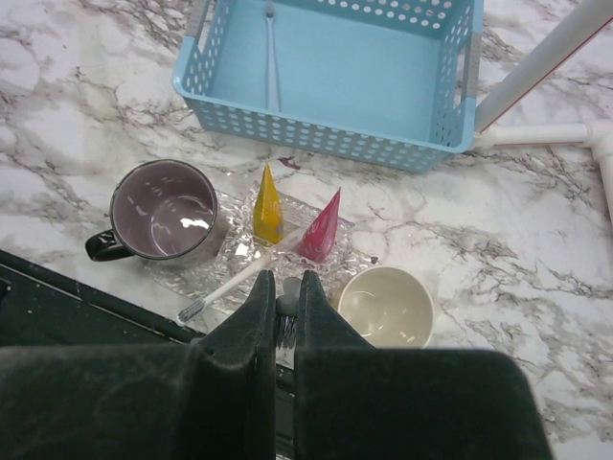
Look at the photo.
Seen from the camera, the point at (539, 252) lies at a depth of 438 mm.
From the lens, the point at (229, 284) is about 307 mm away.
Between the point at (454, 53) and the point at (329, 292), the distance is 311 mm.
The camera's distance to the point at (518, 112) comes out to 476 mm.
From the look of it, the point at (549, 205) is 452 mm from the camera.
